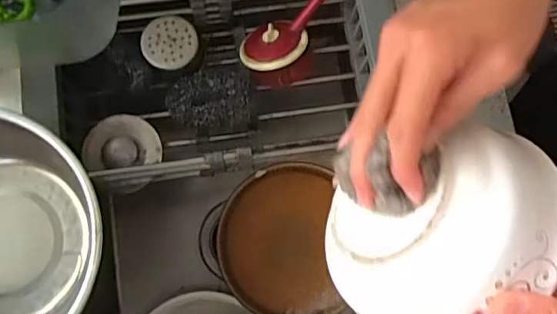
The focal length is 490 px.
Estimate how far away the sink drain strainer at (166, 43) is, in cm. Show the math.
Opposite edges: (139, 43), (199, 43)
Real span ≈ 6.4 cm
Span in pixels = 199 - 139 = 60 px
Depth = focal length × real span / span in pixels = 490 × 6.4 / 60 = 52.3 cm
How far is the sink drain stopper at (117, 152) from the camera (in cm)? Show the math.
Opposite edges: (81, 153), (163, 153)
Real span ≈ 8.8 cm
Span in pixels = 163 - 81 = 82 px
Depth = focal length × real span / span in pixels = 490 × 8.8 / 82 = 52.6 cm
